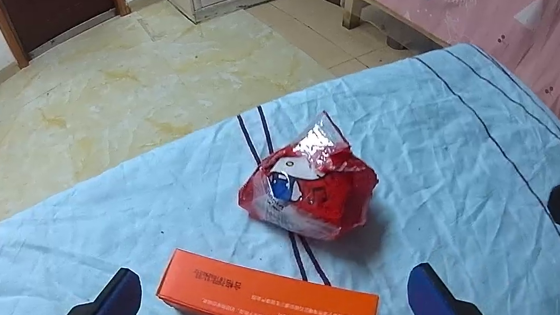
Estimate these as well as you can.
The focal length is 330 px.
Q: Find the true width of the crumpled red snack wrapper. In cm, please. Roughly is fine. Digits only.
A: 5
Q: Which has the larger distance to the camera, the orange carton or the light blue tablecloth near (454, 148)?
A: light blue tablecloth
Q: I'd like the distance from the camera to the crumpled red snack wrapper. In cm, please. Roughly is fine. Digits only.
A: 14
